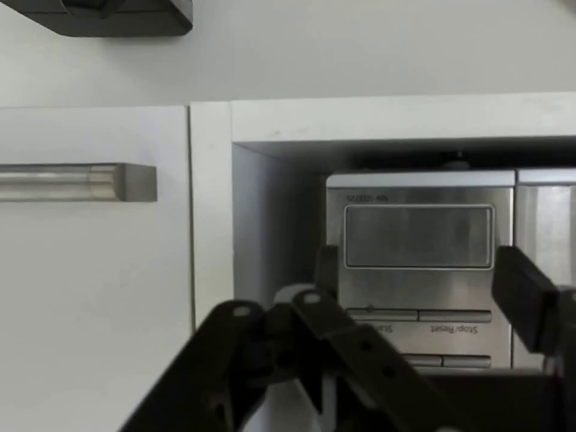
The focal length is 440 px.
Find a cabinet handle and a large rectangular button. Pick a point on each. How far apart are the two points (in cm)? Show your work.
Cabinet handle: at (50, 183), depth ≈ 17.3 cm
Large rectangular button: at (418, 237), depth ≈ 20.5 cm
Gap in the image plane ≈ 15.2 cm
Depth gap = 20.5 - 17.3 = 3.2 cm
Straight-line distance = sqrt(gap in the image plane^2 + depth gap^2) = sqrt(15.2^2 + 3.2^2) = 15.5 cm
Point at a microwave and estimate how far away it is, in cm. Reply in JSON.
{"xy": [421, 282], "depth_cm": 20.5}
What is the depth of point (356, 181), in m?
0.206
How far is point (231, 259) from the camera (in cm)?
20.4
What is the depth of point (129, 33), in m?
0.532
